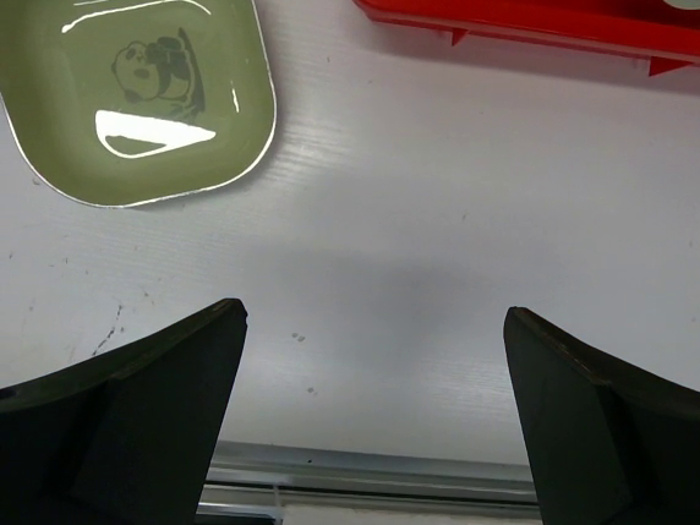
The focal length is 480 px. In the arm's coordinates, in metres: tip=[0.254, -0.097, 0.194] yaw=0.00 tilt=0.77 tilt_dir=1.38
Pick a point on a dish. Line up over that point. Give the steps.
Dish: pixel (137, 88)
Where the gripper would land: (336, 249)
Offset right in the image ≈ -0.121 m
Offset up in the image ≈ 0.101 m
Image right, in the arm's axes = (cos(yaw), sin(yaw)) = (cos(0.00), sin(0.00)) = (1.000, 0.000)
Image up, in the arm's axes = (-sin(yaw), cos(yaw)) = (0.000, 1.000)
Move = offset right · image right + offset up · image up = -0.121 · (1.000, 0.000) + 0.101 · (0.000, 1.000) = (-0.121, 0.101) m
Goal = tip + move = (0.254, -0.097) + (-0.121, 0.101) = (0.133, 0.004) m
Length of the move = √((-0.121)² + 0.101²) = 0.158 m
Lined up before the move (within 0.02 m)? 0.158 ≥ 0.02, so no
